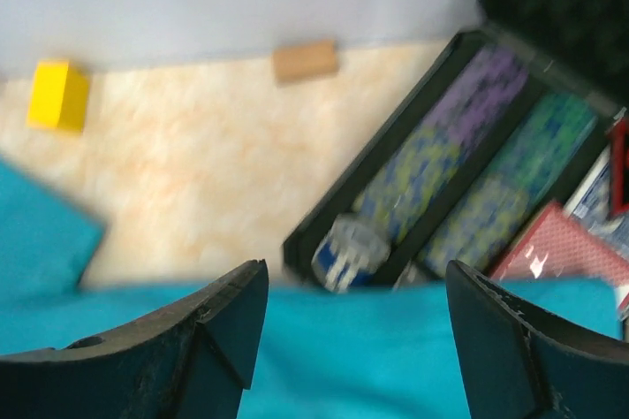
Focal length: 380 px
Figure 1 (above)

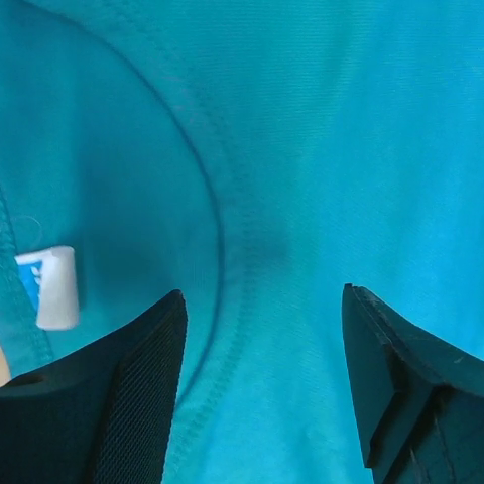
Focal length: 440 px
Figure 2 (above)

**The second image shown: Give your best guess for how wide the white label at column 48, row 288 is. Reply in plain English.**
Around 14 mm, I'd say.

